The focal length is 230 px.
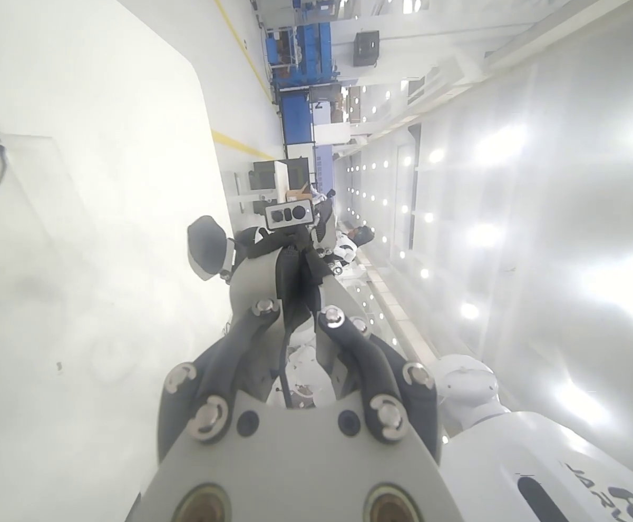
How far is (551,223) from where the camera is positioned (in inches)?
131.33

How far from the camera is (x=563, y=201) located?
319.5 centimetres

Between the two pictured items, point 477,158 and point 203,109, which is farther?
point 477,158

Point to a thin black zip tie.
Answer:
(282,364)

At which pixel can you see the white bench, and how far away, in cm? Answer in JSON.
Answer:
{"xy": [85, 269], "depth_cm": 24.1}

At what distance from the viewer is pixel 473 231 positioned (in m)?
4.46

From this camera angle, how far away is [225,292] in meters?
0.61

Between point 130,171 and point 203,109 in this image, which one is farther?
point 203,109

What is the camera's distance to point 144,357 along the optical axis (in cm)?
31.4

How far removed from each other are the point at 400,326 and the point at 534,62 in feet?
16.08

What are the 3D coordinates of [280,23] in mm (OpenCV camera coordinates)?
(-706, -4557, 4372)

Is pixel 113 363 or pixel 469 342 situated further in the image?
pixel 469 342

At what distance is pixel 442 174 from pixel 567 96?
6.641ft

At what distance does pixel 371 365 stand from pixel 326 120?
7084mm

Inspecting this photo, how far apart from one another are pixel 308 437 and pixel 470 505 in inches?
16.17

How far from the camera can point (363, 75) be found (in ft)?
15.93

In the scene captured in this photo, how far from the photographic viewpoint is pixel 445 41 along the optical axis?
4291mm

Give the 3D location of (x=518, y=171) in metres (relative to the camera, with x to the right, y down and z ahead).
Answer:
(3.025, -1.348, 3.674)

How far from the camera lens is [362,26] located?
4.36 m
